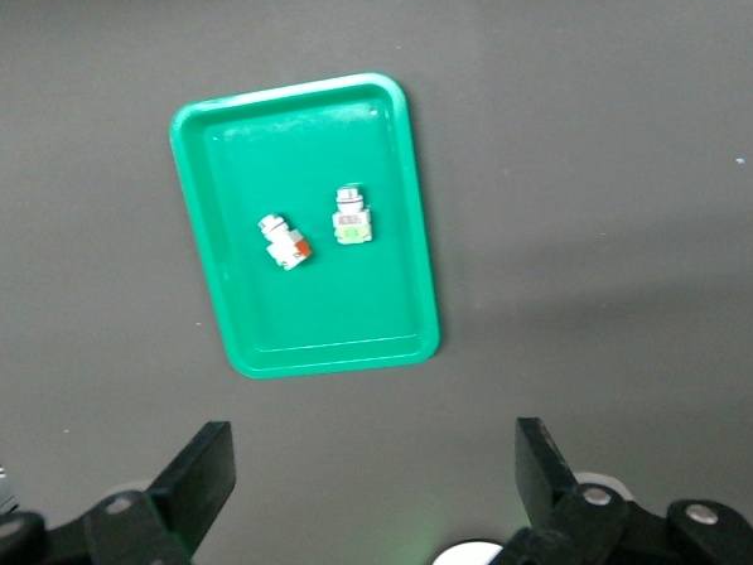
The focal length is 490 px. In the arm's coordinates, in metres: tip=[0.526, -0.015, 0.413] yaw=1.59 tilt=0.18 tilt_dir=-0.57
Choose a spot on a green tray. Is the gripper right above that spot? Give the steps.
Green tray: pixel (365, 327)
Going straight down, the gripper lands at: (434, 236)
Offset right in the image: about -0.087 m
Offset up in the image: about -0.113 m
Image right, in the arm's axes = (cos(yaw), sin(yaw)) = (cos(1.59), sin(1.59)) = (-0.019, 1.000)
Image up, in the arm's axes = (-sin(yaw), cos(yaw)) = (-1.000, -0.019)
Move = offset right * image right + offset up * image up = -0.087 * (-0.019, 1.000) + (-0.113) * (-1.000, -0.019) = (0.115, -0.085) m
Target = tip + move = (0.526, -0.015) + (0.115, -0.085) = (0.641, -0.100) m
Distance to move = sqrt(0.115^2 + (-0.085)^2) = 0.143 m
Lined up (within 0.02 m)? 0.143 >= 0.02, so no
